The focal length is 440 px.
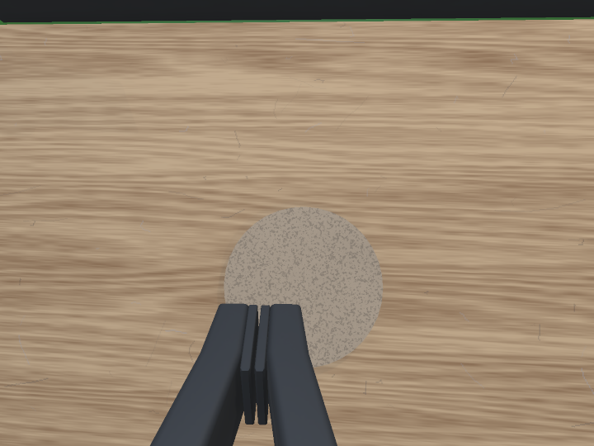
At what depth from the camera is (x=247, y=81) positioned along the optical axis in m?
0.257

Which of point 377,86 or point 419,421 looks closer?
point 419,421

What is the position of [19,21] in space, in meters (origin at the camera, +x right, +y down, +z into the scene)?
(-0.596, -0.431, 0.949)

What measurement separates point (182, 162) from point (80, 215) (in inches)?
2.65

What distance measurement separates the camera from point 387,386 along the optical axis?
0.233 metres

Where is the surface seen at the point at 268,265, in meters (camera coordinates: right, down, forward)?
(-0.015, 0.023, 0.241)

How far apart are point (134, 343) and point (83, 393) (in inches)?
1.55

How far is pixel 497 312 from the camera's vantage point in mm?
232

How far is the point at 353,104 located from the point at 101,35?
0.159m

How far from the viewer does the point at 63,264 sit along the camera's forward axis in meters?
0.255

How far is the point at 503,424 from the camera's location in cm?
22.6

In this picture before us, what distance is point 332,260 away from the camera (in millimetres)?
238

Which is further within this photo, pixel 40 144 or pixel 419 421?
pixel 40 144

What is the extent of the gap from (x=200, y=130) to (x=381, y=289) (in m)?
0.136

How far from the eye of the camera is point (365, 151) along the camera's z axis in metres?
0.247

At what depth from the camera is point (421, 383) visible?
9.11 inches
